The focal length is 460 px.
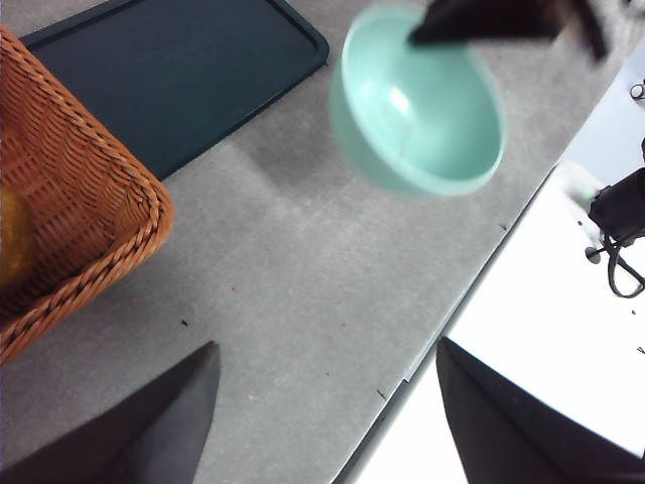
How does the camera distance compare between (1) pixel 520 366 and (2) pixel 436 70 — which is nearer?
(2) pixel 436 70

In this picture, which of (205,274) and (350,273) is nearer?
(205,274)

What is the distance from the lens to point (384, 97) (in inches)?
13.79

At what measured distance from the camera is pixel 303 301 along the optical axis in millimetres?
366

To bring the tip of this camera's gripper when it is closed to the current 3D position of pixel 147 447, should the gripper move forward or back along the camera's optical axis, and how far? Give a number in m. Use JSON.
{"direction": "back", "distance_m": 0.040}

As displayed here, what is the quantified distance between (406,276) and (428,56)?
18.0 centimetres

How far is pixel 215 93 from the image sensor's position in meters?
0.414

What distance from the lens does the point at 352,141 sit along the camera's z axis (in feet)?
0.942

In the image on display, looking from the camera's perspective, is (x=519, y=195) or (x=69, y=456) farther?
(x=519, y=195)

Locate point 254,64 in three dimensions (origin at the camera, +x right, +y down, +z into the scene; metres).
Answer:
(-0.073, -0.172, 0.442)

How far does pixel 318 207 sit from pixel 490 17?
0.199m

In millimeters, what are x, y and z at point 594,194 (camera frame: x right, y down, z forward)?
(298, -55, 520)

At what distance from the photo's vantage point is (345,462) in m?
0.329

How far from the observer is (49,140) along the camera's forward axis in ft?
1.046

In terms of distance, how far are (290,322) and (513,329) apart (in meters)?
0.205

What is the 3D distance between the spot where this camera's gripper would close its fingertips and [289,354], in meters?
0.232

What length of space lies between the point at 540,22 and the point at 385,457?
0.302 m

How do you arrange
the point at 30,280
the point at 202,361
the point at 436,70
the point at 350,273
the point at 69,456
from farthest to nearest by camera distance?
the point at 350,273 → the point at 436,70 → the point at 30,280 → the point at 202,361 → the point at 69,456

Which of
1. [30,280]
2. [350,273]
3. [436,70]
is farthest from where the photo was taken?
[350,273]

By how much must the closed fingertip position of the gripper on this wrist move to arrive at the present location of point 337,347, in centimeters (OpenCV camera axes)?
(0.4, 5.3, 23.7)

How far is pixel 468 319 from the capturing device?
40.5 cm

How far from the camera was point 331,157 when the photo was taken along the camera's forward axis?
43.1 centimetres

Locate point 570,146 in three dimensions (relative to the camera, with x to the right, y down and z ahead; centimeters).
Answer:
(28.5, -11.4, 54.5)

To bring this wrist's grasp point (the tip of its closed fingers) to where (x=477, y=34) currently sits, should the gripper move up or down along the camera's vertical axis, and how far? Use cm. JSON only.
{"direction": "up", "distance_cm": 15.5}

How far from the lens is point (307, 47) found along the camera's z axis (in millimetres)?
473

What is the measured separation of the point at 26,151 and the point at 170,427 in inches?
12.84

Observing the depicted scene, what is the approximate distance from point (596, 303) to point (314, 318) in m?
0.291
